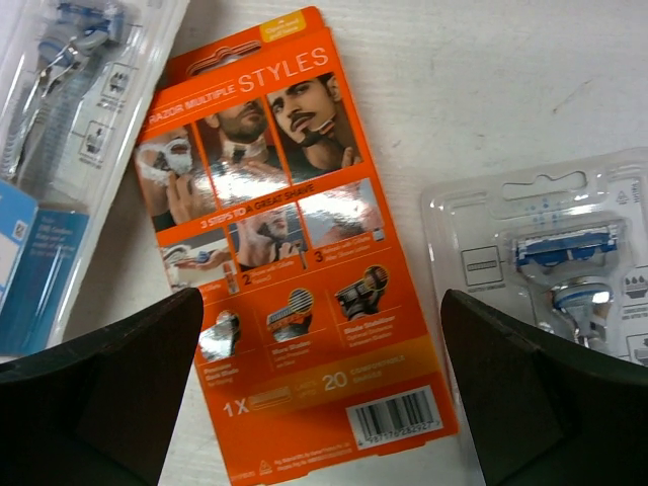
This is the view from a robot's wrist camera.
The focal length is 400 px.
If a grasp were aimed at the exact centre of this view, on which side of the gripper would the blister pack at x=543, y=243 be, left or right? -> Right
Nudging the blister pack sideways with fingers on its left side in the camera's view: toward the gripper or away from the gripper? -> Away from the gripper
